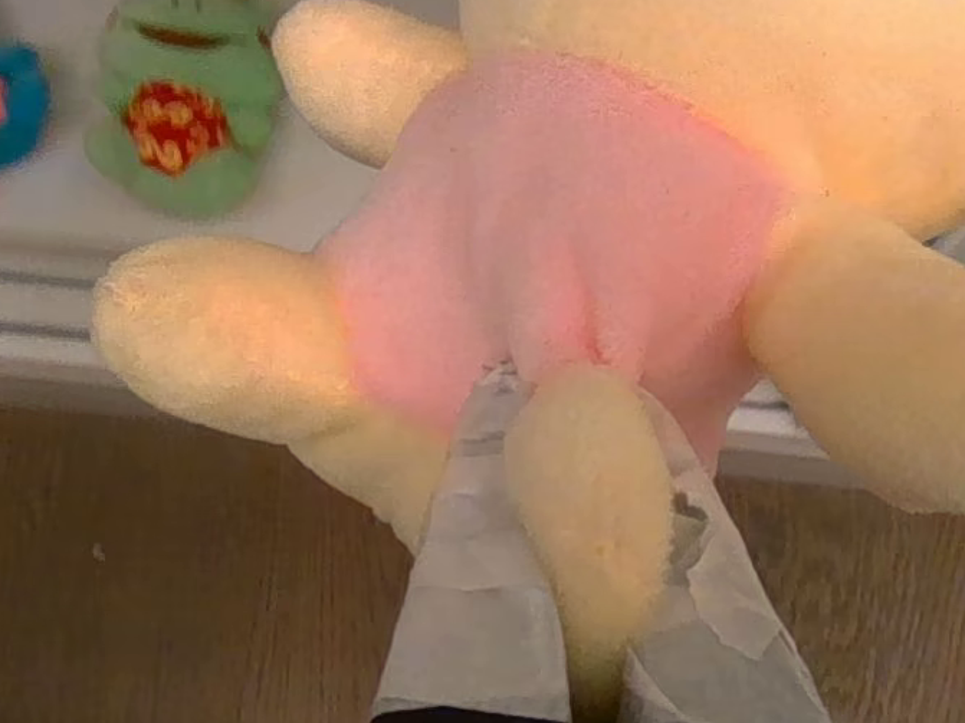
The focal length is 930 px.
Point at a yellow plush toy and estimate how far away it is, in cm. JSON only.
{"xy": [719, 109], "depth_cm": 12.3}
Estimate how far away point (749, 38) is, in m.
0.12
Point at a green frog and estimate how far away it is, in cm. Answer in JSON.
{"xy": [189, 81], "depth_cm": 62.9}
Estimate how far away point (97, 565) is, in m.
0.66
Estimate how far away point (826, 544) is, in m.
0.69
